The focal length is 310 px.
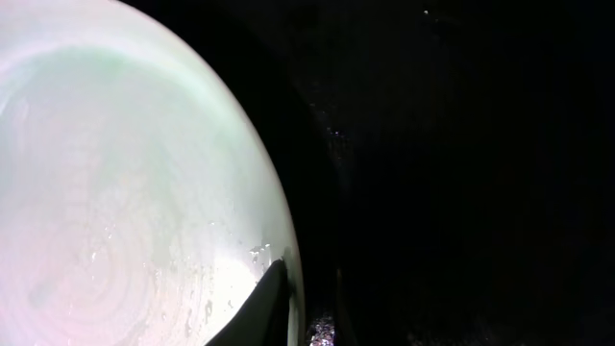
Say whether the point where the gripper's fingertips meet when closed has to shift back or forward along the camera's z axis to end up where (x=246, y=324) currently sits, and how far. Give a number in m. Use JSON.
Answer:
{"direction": "back", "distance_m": 0.034}

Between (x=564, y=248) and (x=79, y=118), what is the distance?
165 millimetres

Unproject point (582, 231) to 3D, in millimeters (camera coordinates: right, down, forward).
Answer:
(74, 16, 82)

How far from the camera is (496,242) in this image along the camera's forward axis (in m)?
0.09

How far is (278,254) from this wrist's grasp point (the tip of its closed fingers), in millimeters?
13

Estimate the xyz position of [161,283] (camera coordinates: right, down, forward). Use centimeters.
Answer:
(-5.2, 4.0, 11.2)

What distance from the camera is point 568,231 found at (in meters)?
0.08

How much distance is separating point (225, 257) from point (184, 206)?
2.3 cm

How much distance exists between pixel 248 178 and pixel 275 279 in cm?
3.6

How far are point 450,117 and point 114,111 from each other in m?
0.11

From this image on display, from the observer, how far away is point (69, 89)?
0.12 meters

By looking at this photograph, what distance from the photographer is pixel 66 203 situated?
0.12 meters

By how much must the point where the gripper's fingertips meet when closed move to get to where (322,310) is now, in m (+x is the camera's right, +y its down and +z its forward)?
(0.006, 0.010, 0.005)

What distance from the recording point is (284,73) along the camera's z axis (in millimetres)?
98

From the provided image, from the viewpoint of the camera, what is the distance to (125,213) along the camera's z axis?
115mm

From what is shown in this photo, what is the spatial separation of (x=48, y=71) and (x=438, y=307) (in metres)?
0.16

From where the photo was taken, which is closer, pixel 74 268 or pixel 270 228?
pixel 270 228

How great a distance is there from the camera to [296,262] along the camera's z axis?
97 millimetres

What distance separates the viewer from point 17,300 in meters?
0.13

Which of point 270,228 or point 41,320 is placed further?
point 41,320

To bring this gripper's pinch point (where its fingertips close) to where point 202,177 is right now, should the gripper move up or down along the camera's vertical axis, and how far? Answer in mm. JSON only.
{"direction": "up", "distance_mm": 33}

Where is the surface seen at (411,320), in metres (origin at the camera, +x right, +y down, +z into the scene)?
(0.032, 0.045, 0.094)

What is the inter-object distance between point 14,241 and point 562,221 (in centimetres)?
19.7

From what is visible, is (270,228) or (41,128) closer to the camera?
(270,228)

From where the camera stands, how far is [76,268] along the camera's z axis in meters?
0.12
